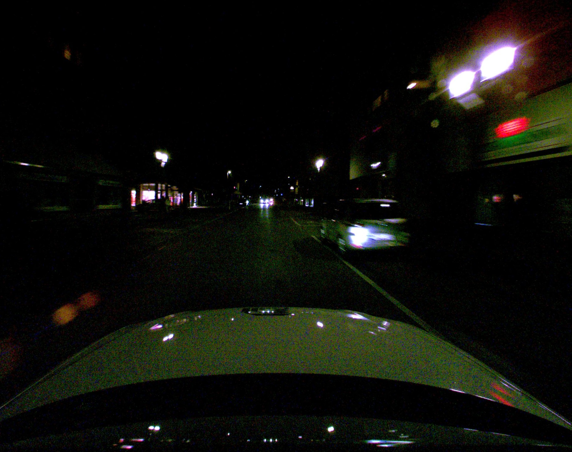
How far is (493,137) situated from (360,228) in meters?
5.96

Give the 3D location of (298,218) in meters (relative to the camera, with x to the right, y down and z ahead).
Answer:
(0.83, -0.56, 22.22)

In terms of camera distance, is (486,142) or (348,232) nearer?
(348,232)

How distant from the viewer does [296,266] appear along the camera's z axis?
6.67m

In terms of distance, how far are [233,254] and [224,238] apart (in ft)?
10.8

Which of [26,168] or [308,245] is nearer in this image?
[308,245]

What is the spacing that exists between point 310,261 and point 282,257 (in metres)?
0.81

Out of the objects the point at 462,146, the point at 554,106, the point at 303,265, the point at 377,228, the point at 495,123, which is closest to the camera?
the point at 303,265

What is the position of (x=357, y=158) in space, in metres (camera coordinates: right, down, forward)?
(5.66, -5.36, 23.64)

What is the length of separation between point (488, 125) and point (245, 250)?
893 cm

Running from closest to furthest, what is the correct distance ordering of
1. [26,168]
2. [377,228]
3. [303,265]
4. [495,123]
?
[303,265]
[377,228]
[495,123]
[26,168]

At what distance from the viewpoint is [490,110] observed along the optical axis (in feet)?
32.8

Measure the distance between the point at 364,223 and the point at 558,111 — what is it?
571 centimetres

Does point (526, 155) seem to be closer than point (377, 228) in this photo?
No

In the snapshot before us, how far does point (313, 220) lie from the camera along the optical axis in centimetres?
2060

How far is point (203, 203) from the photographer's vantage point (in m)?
55.3

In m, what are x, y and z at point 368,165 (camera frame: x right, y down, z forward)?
(5.72, -4.22, 20.82)

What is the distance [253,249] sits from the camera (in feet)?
29.4

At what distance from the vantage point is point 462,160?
11.3 meters

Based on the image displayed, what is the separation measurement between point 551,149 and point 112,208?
81.8 ft

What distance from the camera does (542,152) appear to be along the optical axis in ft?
26.9

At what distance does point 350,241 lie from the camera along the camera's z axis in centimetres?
730

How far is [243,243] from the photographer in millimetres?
10072
